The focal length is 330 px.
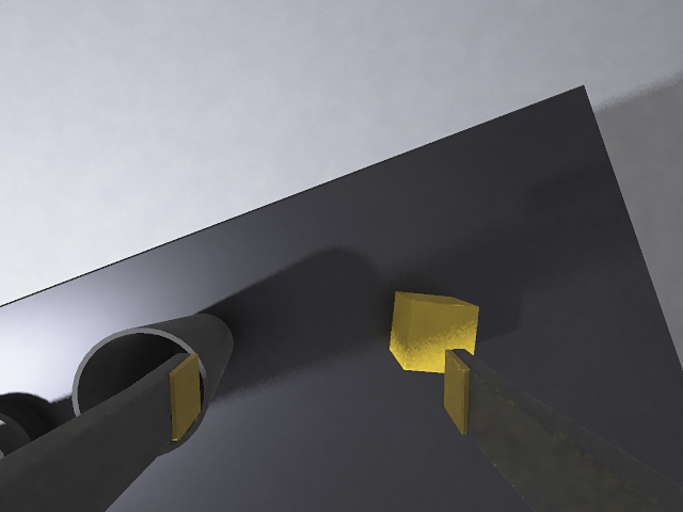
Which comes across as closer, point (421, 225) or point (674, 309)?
point (421, 225)

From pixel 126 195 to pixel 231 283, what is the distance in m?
0.84

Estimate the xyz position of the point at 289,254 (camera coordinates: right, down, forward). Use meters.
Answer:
(-0.048, -0.001, 0.303)

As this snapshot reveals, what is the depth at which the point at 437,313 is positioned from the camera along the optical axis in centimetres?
25.8

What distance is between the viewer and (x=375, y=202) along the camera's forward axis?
30.8cm

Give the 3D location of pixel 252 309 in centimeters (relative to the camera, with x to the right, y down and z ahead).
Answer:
(-8.1, 4.9, 30.2)

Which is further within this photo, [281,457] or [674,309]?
[674,309]

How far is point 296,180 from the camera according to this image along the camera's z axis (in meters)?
0.97

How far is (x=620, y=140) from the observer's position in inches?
40.82

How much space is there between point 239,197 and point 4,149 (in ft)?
2.13

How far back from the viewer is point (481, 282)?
1.039ft

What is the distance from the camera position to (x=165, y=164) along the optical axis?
944 mm

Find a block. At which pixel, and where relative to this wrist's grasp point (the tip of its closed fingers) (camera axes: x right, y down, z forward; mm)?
(430, 330), offset (76, 13, 138)

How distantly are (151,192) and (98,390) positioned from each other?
87.1cm

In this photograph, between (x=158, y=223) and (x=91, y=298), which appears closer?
(x=91, y=298)

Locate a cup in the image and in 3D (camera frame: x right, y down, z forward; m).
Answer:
[149,352], at (-0.152, 0.076, 0.262)

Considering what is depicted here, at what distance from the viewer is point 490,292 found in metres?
0.32

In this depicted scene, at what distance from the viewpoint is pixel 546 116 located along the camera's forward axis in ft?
1.04

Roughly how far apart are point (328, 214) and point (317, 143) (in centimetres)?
73.1
